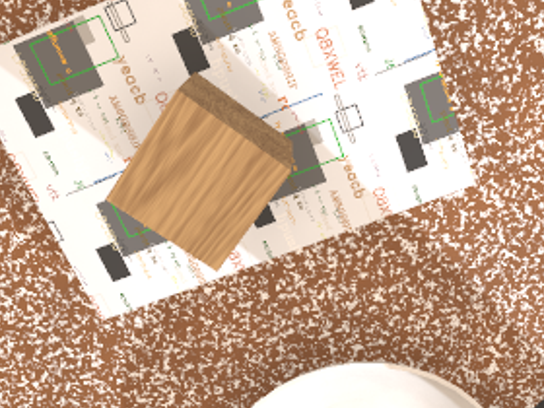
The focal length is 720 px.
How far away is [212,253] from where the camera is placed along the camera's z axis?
328 mm

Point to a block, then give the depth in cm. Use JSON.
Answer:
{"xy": [203, 171], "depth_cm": 31.7}

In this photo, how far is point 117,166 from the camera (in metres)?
0.379

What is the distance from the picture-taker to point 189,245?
327mm

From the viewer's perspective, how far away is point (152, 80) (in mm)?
365

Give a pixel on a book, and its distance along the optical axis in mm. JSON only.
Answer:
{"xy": [269, 45], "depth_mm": 358}

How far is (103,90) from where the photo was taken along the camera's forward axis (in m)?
0.368
